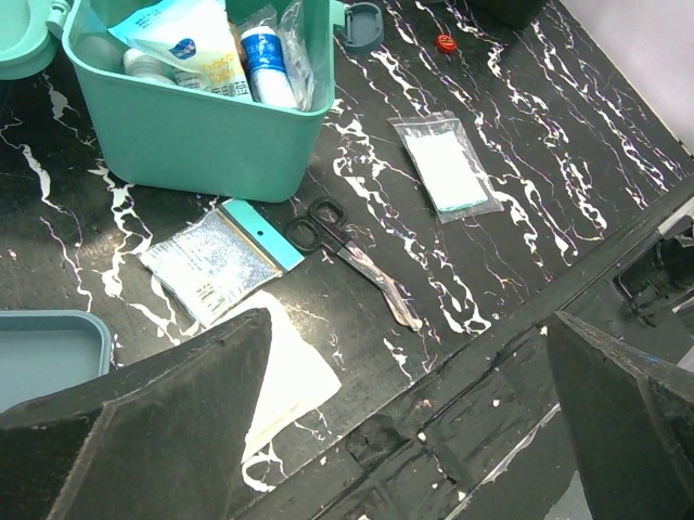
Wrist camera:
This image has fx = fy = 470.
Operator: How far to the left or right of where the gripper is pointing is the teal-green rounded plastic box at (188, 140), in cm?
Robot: My estimate is 15.1 cm to the left.
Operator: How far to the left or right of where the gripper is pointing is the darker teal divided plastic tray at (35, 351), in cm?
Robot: My estimate is 24.0 cm to the left.
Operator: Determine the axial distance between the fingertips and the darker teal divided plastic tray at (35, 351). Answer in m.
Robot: Looks like 0.064 m.
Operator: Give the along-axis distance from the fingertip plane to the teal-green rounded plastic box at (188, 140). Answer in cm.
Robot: Looks like 18.5 cm.
